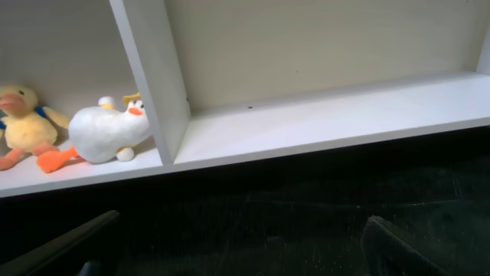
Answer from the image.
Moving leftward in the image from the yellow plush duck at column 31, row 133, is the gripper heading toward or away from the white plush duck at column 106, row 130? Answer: Away from
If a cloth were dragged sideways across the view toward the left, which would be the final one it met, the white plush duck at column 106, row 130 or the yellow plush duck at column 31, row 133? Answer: The yellow plush duck
